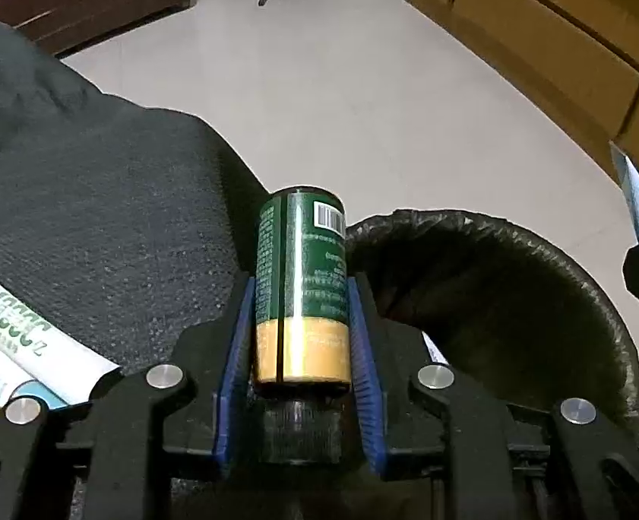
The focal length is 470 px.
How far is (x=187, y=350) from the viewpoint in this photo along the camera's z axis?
9.1 cm

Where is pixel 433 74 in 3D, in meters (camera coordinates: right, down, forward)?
(0.325, -0.508, 1.212)

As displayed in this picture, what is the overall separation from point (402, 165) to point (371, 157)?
7.3 centimetres

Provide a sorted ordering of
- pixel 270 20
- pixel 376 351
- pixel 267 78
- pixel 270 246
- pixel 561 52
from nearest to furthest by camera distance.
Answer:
pixel 376 351
pixel 270 246
pixel 561 52
pixel 267 78
pixel 270 20

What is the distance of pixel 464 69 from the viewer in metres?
1.226

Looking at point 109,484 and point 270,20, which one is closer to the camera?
point 109,484

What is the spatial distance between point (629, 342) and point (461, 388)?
222 mm

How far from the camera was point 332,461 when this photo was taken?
0.099 metres

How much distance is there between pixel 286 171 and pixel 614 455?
0.992 meters

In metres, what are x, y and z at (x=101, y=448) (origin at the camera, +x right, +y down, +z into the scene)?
(-0.032, 0.030, 0.061)

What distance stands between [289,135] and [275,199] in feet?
3.294

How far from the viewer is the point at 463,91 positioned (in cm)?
116.7

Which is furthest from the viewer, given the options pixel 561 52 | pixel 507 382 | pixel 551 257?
pixel 561 52

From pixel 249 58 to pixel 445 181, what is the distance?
70.6 cm

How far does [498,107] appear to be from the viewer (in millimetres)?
1122

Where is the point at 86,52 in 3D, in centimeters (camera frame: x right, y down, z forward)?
(-80.2, -67.8, 134.2)

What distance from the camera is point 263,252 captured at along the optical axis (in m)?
0.117

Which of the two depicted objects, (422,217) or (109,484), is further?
(422,217)

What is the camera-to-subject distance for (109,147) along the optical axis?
194mm

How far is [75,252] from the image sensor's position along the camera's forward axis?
6.26 inches

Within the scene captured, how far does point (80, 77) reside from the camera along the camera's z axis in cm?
32.6

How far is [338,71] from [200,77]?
15.59 inches

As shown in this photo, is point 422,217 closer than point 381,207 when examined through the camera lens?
Yes
